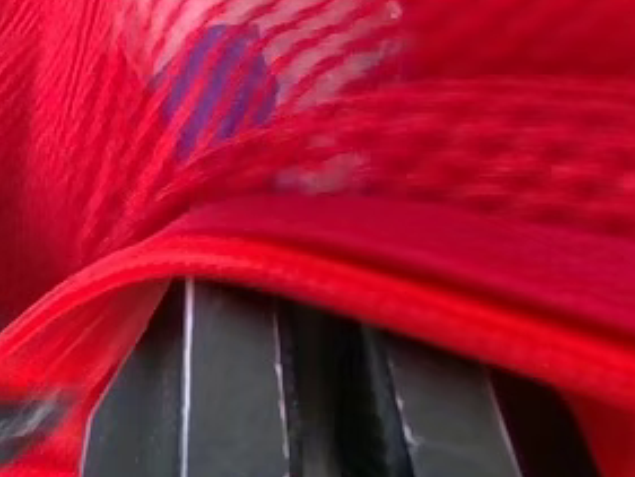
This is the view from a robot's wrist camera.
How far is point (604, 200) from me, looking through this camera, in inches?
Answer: 3.0 inches
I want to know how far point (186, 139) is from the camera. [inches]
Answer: 4.2 inches
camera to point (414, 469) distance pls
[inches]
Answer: 2.4 inches
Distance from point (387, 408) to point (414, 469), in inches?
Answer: 0.2 inches
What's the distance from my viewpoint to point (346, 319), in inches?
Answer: 2.7 inches
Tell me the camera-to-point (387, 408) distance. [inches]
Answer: 2.5 inches
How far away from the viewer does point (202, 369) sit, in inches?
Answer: 2.5 inches
